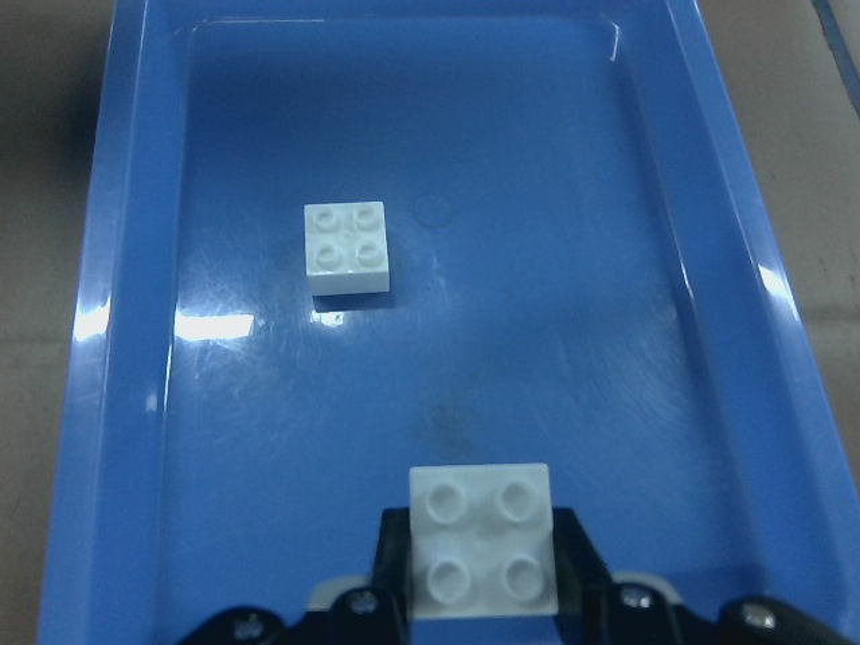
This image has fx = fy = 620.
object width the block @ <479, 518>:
3 centimeters.
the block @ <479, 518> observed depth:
14 centimeters.
